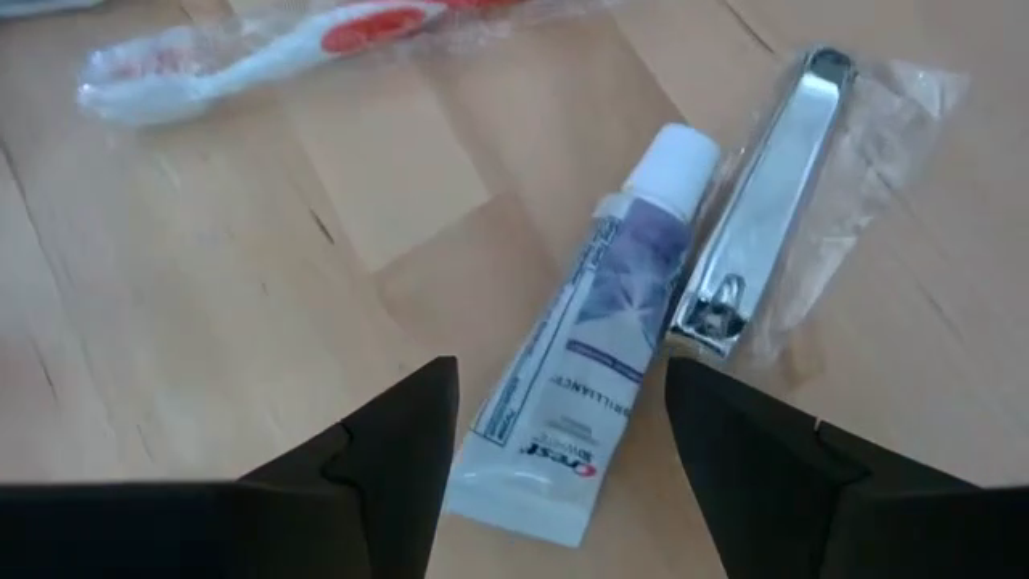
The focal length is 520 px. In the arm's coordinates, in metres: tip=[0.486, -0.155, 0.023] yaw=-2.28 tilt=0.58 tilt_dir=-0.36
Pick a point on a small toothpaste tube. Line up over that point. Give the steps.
Small toothpaste tube: pixel (582, 383)
Where the gripper would land: (569, 385)
Error right in the picture ≈ 0.004 m
Error up in the picture ≈ 0.000 m
Picture right, in the arm's axes = (cos(yaw), sin(yaw)) = (cos(-2.28), sin(-2.28)) = (-0.651, -0.759)
Picture up, in the arm's axes = (-sin(yaw), cos(yaw)) = (0.759, -0.651)
Move = error right × picture right + error up × picture up = 0.004 × (-0.651, -0.759) + 0.000 × (0.759, -0.651) = (-0.003, -0.003) m
Target = tip + move = (0.486, -0.155) + (-0.003, -0.003) = (0.483, -0.158) m
Length of the move = √((-0.003)² + (-0.003)²) = 0.004 m
Already lined up (within 0.02 m)? 0.004 < 0.02, so yes
